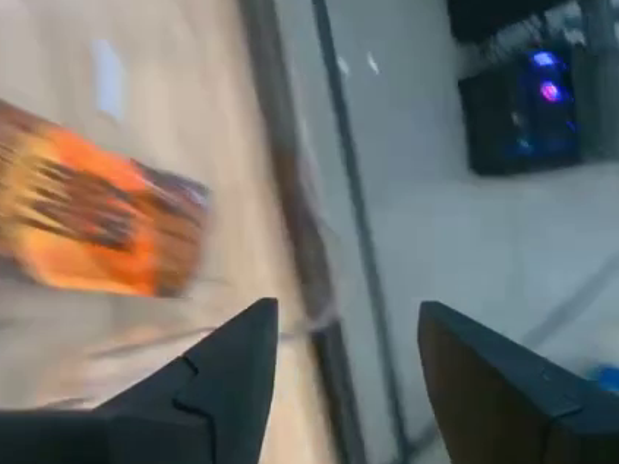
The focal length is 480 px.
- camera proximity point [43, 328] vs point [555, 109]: Point [43, 328].
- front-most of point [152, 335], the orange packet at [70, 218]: The orange packet at [70, 218].
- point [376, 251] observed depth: 1747 millimetres.
